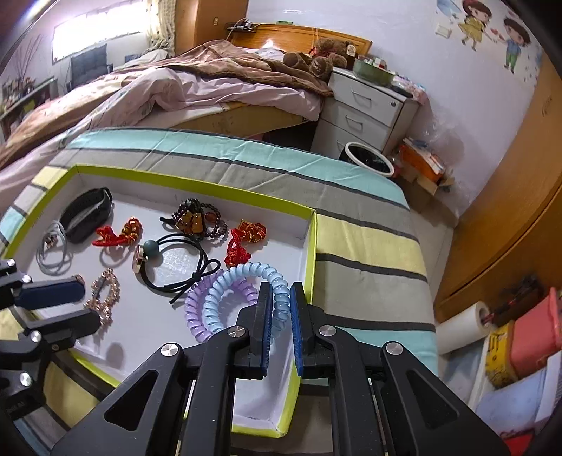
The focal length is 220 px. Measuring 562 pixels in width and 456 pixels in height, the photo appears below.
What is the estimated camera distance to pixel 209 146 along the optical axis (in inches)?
9.82

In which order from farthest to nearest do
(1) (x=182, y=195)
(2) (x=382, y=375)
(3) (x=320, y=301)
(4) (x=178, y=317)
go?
(1) (x=182, y=195) → (3) (x=320, y=301) → (4) (x=178, y=317) → (2) (x=382, y=375)

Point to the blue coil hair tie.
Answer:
[242, 281]

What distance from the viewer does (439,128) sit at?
34.91 inches

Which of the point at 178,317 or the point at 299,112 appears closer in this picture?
the point at 178,317

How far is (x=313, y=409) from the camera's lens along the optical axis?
100 mm

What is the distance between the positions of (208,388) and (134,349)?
94 millimetres

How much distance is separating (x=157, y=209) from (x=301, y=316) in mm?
160

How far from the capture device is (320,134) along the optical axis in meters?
1.085

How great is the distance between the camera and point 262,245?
0.171 meters

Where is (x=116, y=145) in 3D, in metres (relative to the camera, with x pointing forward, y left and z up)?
(0.235, 0.244, 0.136)

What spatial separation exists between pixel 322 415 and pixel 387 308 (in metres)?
0.097

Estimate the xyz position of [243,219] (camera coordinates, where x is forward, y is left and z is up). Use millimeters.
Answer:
(176, 29, 13)

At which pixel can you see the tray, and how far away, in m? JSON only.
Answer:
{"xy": [311, 253], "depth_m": 0.140}

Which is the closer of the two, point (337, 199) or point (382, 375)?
point (382, 375)

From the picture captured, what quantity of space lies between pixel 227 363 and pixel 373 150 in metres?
1.058

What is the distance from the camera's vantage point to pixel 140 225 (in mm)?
156

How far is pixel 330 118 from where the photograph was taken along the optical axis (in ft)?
3.234

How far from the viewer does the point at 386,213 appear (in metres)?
0.226
